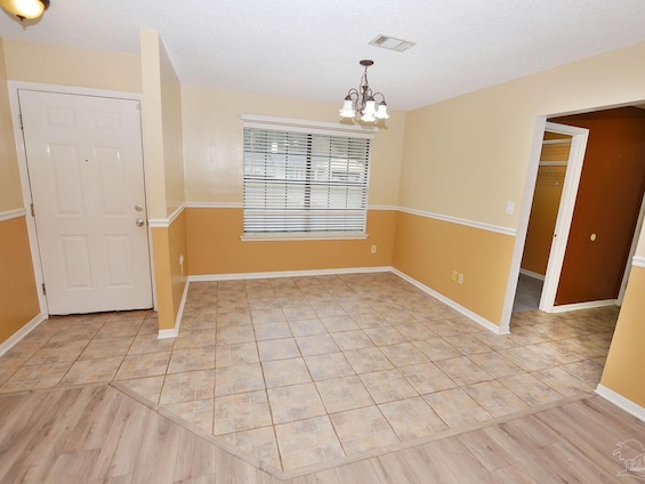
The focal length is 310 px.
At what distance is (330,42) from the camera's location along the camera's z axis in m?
2.32

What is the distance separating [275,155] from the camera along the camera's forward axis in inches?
163

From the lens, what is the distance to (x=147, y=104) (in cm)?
236

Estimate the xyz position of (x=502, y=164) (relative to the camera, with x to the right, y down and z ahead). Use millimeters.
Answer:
(1753, -749, 3048)

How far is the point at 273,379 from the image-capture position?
228cm

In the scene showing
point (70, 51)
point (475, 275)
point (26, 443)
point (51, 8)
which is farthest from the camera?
point (475, 275)

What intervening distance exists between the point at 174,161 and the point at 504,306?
3526 millimetres

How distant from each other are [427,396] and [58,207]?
3457mm

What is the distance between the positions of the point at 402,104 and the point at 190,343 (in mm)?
3734

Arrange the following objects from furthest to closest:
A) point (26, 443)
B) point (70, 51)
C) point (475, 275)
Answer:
1. point (475, 275)
2. point (70, 51)
3. point (26, 443)

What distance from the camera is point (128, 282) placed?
3.12m

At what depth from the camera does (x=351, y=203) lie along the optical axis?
4.62m

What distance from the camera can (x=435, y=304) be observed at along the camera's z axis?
3.77 m

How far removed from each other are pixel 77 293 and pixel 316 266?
279 cm

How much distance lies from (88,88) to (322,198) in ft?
9.12

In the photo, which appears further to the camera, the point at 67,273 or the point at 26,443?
the point at 67,273

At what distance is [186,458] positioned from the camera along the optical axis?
1.62 metres

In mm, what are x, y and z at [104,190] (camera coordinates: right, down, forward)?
(-2009, -479, 2874)

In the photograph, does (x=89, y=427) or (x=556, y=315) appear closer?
(x=89, y=427)

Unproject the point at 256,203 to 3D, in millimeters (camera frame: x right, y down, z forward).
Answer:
(-890, -516, 4210)

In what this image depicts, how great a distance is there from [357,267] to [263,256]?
1.46 meters

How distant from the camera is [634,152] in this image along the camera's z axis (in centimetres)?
349

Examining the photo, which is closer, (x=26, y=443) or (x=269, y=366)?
(x=26, y=443)
